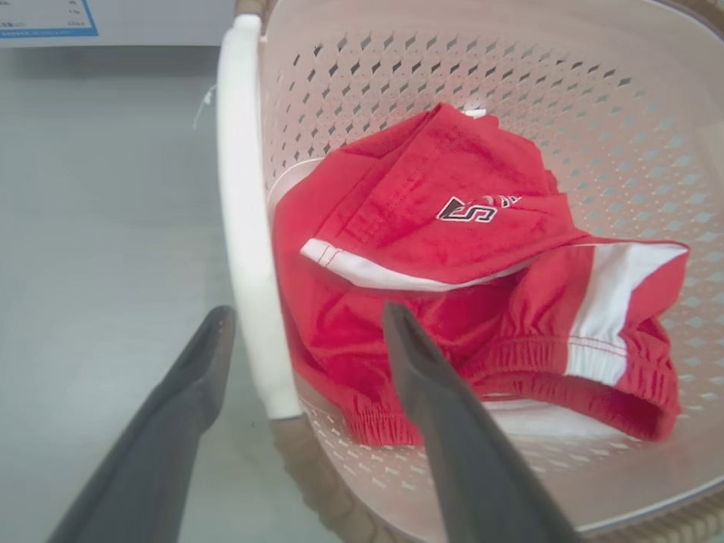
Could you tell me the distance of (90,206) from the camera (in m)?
0.214

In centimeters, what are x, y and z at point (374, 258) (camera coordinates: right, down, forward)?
(0.7, -0.7, 20.5)

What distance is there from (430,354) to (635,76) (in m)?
0.252

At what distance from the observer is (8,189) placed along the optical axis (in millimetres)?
200

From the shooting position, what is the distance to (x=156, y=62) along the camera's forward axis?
0.247 metres

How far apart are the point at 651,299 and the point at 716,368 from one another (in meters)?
0.082

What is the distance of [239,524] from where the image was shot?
206 mm

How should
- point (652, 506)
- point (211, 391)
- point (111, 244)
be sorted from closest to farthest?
point (211, 391)
point (652, 506)
point (111, 244)

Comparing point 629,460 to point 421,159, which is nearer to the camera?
point 629,460

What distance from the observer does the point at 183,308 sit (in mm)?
221

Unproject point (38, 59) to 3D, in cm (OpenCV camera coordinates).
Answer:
(-21.4, -14.3, 22.0)

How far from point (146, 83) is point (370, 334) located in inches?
8.98

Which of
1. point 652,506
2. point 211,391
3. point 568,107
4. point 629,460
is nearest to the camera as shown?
point 211,391

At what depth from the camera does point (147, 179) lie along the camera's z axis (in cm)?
22.9

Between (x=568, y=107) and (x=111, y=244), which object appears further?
(x=568, y=107)

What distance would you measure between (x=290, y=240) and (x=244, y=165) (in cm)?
13.2

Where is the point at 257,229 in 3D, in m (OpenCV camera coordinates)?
(-0.024, -0.010, 0.083)

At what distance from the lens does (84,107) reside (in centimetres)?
22.5

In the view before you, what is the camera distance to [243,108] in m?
0.088

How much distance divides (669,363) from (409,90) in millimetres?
188

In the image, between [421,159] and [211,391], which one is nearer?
[211,391]

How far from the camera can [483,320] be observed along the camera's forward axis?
20.3cm

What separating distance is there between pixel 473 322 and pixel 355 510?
135mm
